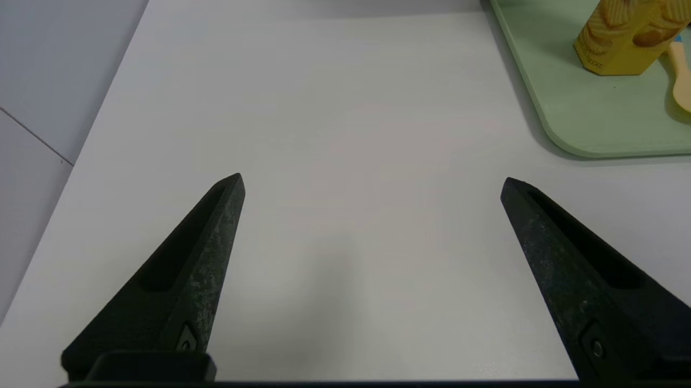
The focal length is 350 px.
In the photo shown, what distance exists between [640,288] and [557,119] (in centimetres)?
28.2

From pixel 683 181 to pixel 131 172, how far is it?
1.500 ft

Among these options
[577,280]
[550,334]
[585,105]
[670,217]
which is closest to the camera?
[577,280]

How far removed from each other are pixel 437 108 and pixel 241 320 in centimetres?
24.7

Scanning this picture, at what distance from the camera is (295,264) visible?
0.26 m

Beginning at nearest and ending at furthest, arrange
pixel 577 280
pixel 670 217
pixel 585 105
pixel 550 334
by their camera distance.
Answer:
pixel 577 280 < pixel 550 334 < pixel 670 217 < pixel 585 105

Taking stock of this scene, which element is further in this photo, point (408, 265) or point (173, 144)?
point (173, 144)

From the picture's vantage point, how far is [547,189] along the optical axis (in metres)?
0.28

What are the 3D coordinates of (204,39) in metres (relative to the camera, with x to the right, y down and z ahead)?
(-0.161, -0.181, 0.398)

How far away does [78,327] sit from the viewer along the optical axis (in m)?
0.24

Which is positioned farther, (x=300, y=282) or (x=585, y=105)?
(x=585, y=105)

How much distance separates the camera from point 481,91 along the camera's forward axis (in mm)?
335

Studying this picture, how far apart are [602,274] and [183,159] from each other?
0.31m

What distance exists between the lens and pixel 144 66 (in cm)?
37.9

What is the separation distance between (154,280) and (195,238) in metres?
0.01

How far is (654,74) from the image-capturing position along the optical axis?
0.33 m

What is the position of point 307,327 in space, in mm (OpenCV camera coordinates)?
(-25, 88, 232)

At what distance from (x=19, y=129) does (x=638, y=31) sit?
519 mm

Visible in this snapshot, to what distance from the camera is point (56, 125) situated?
30.7cm

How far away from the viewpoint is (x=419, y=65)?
0.36 m

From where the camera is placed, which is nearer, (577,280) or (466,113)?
(577,280)

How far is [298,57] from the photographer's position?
0.37 metres

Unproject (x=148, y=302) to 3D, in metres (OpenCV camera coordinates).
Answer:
(-0.039, 0.021, 0.069)
